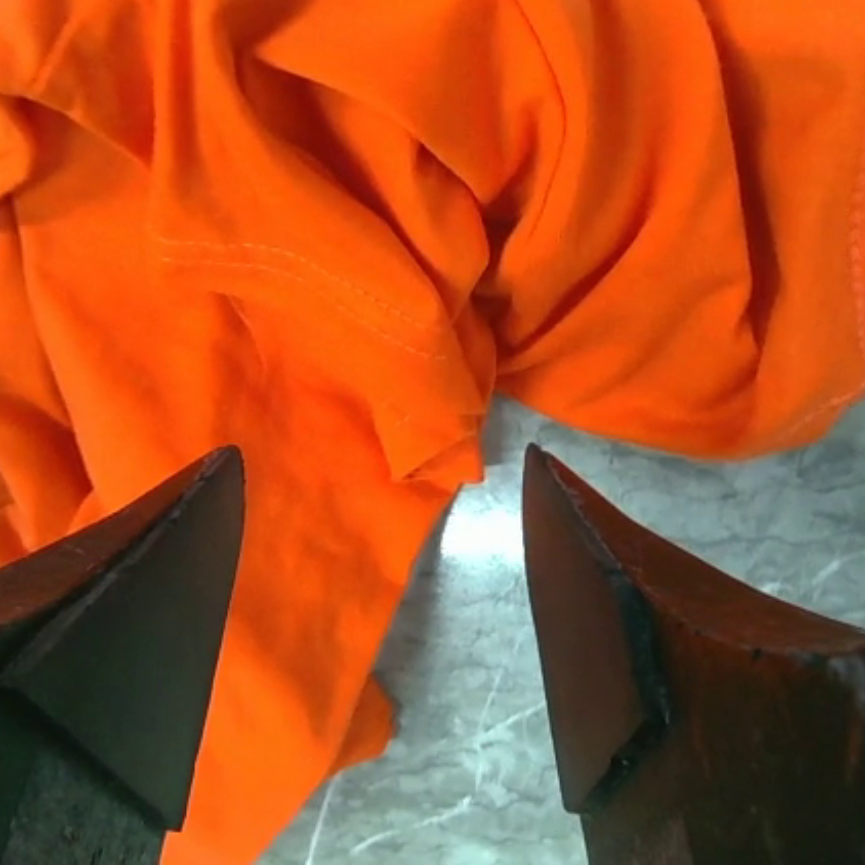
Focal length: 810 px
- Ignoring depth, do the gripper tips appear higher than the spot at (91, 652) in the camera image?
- Yes.
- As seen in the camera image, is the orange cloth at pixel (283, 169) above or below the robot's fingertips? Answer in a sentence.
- The orange cloth at pixel (283, 169) appears above the robot's fingertips in the camera image.
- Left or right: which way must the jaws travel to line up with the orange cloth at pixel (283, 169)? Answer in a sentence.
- Horizontally, the orange cloth is offset from the gripper to the left.
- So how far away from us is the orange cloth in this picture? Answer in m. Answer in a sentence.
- Measured from the camera, the orange cloth is 0.150 m away.
